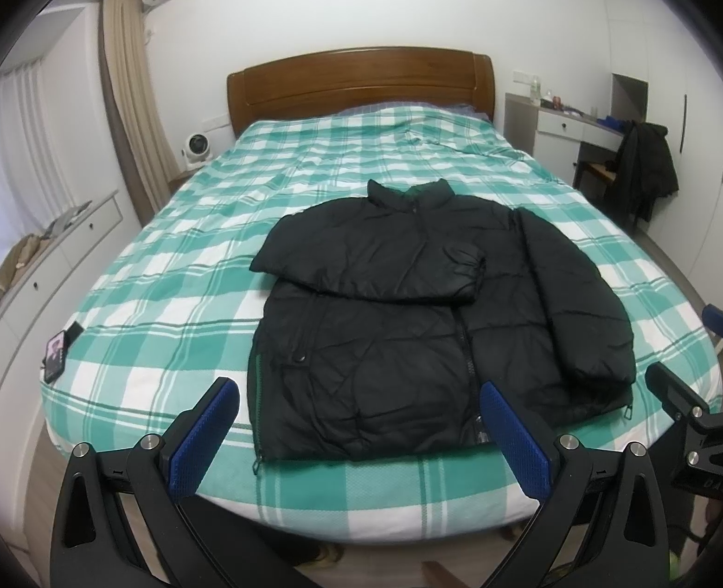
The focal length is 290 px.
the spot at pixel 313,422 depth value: 27.0 centimeters.
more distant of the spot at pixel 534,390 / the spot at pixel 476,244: The spot at pixel 476,244.
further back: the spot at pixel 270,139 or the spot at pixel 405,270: The spot at pixel 270,139.
